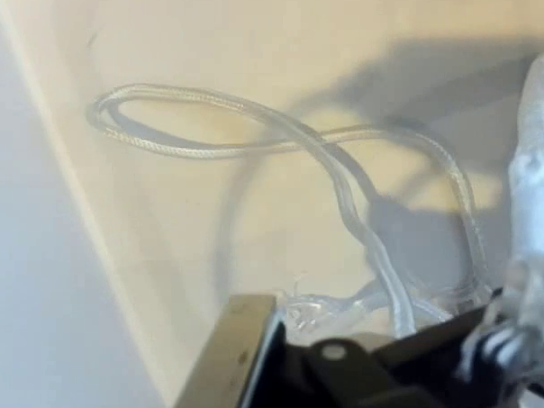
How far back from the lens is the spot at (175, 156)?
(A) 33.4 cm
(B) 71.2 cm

A

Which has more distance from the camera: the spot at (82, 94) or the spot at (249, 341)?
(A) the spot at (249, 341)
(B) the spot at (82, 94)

B

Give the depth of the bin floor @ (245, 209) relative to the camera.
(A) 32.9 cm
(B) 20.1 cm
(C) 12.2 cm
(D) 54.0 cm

A

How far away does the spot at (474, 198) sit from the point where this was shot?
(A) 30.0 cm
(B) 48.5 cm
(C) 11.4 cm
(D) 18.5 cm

A

